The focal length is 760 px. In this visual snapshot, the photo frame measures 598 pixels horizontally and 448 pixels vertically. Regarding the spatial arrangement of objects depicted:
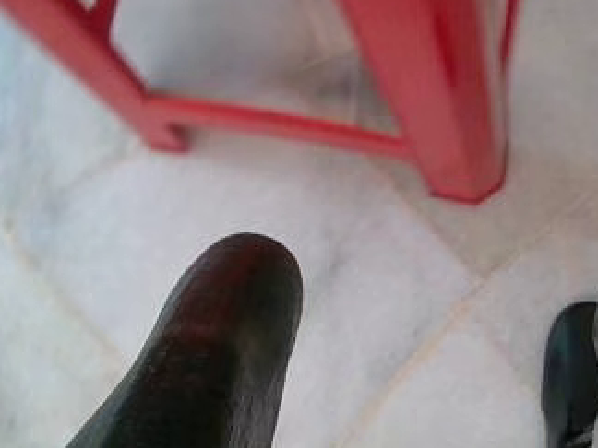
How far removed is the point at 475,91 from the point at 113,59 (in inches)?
9.93

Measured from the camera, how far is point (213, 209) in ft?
2.320

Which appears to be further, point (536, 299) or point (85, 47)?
point (536, 299)

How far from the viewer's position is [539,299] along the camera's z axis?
63.1 cm

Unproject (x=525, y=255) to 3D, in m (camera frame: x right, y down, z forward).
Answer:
(0.197, 0.027, 0.638)

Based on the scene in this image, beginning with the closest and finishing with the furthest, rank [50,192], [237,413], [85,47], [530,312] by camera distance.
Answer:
[237,413] < [85,47] < [530,312] < [50,192]

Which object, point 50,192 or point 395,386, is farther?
point 50,192

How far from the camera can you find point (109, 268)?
28.52 inches

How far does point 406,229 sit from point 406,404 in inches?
6.12

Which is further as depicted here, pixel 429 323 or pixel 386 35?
pixel 429 323

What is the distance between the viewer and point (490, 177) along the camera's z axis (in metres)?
0.608

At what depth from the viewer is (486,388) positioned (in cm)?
63.3

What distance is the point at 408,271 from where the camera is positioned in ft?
2.164

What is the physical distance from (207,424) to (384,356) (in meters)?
0.606

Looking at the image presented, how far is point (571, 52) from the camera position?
648 millimetres

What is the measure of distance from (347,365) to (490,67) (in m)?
0.320

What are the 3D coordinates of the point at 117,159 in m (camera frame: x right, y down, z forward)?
(-0.170, -0.060, 0.734)

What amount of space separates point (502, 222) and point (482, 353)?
0.117 meters

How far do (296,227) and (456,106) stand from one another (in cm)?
27.3

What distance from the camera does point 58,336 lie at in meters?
0.729

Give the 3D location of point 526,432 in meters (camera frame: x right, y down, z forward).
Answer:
(0.195, 0.180, 0.621)

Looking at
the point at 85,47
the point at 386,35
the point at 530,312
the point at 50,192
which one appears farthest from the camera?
the point at 50,192

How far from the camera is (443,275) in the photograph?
2.139ft
